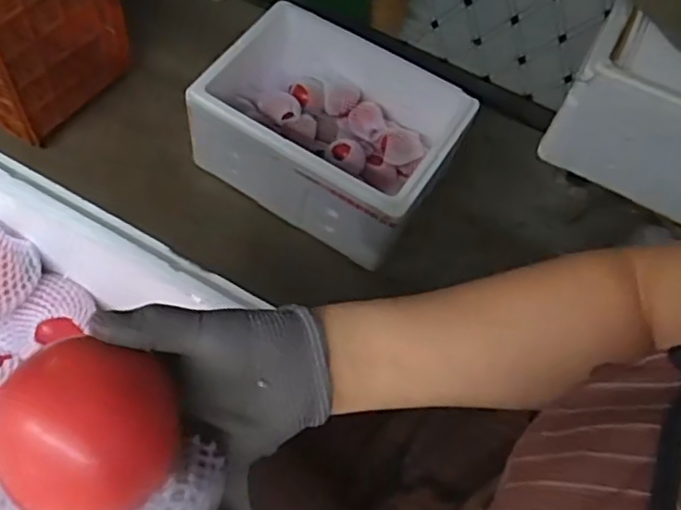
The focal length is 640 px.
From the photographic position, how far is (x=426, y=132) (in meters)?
1.468

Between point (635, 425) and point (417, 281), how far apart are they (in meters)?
1.143

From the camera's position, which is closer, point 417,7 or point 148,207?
point 148,207

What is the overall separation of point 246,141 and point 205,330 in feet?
3.315

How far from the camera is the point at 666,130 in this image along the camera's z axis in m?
1.102

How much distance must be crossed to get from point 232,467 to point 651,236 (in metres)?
1.335

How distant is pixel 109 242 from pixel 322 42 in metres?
1.091

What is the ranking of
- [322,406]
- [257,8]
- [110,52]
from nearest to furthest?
1. [322,406]
2. [110,52]
3. [257,8]

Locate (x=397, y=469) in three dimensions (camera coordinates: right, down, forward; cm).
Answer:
(4.0, 16.2, 50.6)

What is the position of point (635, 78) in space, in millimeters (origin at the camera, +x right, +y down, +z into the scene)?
(456, -280, 1046)

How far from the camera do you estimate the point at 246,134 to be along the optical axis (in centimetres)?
125.5

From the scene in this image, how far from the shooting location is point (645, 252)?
395mm

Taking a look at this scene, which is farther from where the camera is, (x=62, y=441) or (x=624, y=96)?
(x=624, y=96)

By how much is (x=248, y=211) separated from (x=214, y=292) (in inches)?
39.34

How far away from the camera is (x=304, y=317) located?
1.093 ft

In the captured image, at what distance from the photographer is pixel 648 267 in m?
0.378

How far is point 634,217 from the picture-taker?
1505 millimetres

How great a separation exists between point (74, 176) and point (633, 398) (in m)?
1.309

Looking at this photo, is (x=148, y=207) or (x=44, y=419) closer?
(x=44, y=419)

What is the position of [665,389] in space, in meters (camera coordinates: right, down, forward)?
(0.118, 0.049, 0.254)

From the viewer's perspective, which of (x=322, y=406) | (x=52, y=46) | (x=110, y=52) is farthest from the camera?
(x=110, y=52)

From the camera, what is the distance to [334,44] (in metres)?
1.434

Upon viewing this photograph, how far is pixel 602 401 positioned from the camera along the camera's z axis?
27.2cm
